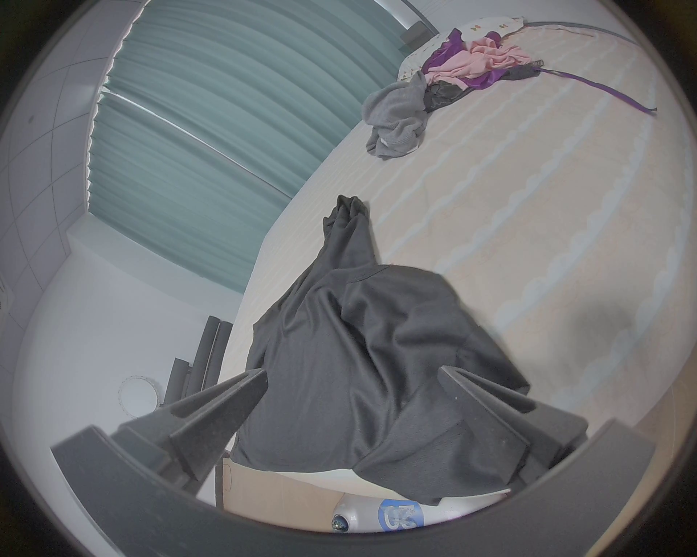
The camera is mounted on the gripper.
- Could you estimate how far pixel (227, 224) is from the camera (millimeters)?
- 1714 mm
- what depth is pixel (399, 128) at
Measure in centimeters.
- 29.7 cm
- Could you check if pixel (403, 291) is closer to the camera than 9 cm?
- No
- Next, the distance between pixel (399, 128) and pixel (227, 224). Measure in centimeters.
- 198.3 cm
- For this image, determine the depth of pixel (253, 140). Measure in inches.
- 47.1 in
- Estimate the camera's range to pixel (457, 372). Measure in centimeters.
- 7.8 cm
